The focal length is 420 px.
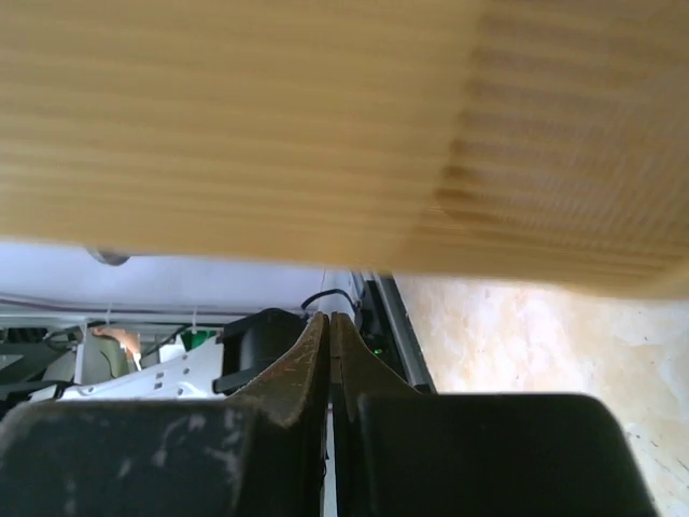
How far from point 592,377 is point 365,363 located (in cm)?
13.3

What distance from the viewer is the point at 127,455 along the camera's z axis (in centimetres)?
3.1

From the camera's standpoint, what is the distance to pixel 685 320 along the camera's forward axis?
0.142 m

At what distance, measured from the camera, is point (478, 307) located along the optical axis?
0.268 meters

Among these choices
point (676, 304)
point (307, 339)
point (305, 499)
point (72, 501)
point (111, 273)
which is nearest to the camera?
point (72, 501)

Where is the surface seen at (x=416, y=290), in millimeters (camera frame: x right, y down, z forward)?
(62, 24, 368)

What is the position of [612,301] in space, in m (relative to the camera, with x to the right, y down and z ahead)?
(0.109, 0.016, 0.171)

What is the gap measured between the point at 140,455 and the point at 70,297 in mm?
790

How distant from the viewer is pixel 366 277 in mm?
493

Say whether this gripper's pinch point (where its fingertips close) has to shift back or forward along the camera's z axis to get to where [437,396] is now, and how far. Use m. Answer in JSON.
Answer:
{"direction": "back", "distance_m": 0.114}

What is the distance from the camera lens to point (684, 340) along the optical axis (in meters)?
0.142

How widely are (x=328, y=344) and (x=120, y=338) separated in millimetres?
695

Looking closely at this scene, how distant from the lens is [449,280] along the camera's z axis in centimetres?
30.9

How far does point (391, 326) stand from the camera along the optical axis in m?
0.409

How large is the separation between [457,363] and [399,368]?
96mm

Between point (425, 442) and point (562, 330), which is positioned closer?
point (425, 442)

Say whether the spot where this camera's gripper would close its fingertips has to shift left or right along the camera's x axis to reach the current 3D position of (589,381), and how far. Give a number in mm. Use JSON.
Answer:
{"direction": "right", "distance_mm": 109}

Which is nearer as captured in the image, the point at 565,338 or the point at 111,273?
the point at 565,338

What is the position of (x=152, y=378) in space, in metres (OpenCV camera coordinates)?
(-0.178, 0.108, 0.389)

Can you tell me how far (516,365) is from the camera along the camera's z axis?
230 millimetres

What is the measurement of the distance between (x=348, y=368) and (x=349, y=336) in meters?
0.024

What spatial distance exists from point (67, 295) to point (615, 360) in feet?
2.513

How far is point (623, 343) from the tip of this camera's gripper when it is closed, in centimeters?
11.5

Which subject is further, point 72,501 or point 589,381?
point 589,381

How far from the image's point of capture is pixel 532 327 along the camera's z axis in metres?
0.218

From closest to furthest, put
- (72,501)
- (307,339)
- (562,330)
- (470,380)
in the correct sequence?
(72,501), (307,339), (562,330), (470,380)

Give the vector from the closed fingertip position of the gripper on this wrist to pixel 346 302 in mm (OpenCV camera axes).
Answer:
(6, 28, 356)
